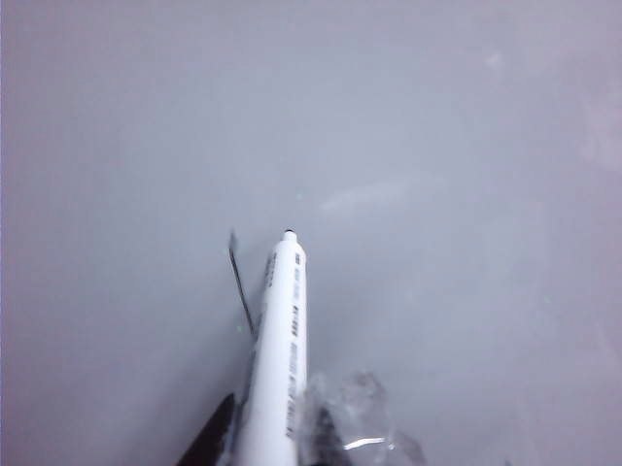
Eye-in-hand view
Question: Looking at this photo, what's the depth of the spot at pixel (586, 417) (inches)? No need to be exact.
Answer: 8

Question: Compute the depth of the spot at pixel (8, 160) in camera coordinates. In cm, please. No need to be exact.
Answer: 23

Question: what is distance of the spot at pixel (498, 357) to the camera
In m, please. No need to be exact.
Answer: 0.20

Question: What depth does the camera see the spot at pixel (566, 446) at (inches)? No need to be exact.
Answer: 8

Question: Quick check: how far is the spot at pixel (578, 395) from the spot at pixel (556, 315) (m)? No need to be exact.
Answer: 0.04

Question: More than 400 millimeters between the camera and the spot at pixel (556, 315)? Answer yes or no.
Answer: no

